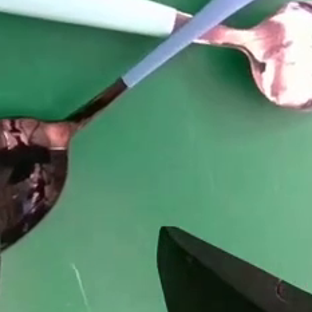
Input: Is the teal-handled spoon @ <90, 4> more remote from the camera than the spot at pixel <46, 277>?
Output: Nope
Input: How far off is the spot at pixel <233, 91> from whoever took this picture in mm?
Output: About 183 millimeters
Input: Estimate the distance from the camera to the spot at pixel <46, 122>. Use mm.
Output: About 154 millimeters
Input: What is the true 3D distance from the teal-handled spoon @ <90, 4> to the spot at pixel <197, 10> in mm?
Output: About 44 millimeters
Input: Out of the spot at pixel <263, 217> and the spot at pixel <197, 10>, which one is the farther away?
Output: The spot at pixel <263, 217>
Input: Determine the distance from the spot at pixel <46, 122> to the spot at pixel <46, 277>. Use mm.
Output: About 64 millimeters
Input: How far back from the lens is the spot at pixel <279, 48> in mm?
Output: About 180 millimeters
